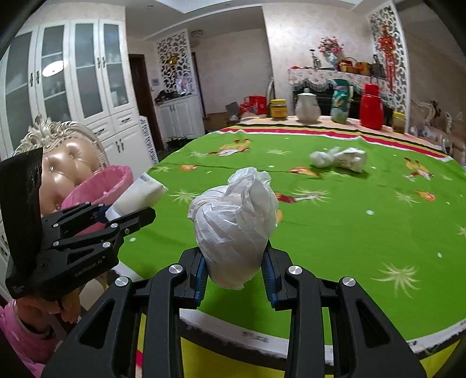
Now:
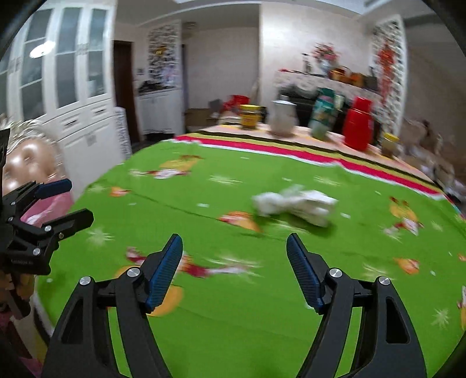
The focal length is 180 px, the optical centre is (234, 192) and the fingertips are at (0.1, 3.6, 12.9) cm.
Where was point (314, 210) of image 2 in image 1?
[353, 159]
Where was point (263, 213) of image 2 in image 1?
[318, 164]
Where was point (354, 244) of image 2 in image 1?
[384, 181]
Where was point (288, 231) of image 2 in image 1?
[337, 175]
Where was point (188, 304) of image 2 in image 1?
[288, 218]
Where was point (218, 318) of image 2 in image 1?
[313, 222]
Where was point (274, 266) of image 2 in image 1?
[336, 193]
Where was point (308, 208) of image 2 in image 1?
[349, 158]
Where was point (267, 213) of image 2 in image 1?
[321, 165]
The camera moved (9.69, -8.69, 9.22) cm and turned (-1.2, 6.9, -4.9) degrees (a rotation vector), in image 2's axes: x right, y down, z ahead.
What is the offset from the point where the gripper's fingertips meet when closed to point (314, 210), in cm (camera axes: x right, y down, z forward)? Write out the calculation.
In image 1: (353, 159)
Lens distortion: too large to triangulate
Depth by eye ≈ 26.2 cm
Right of the camera ≈ 12.5 cm
Down from the camera ≈ 2.8 cm
From the fingertips = (right, down, depth) - fingertips = (12.5, 2.8, 26.2) - (0.1, 3.6, 12.9) = (12.4, -0.8, 13.3) cm
Between the fingers? no
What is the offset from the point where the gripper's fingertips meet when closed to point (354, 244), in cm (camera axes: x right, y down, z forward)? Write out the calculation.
In image 1: (384, 181)
Lens distortion: too large to triangulate
Depth by eye ≈ 23.5 cm
Right of the camera ≈ 19.4 cm
Down from the camera ≈ 8.4 cm
From the fingertips = (right, down, depth) - fingertips = (19.4, 8.4, 23.5) - (0.1, 3.6, 12.9) = (19.3, 4.8, 10.6) cm
Between the fingers? no
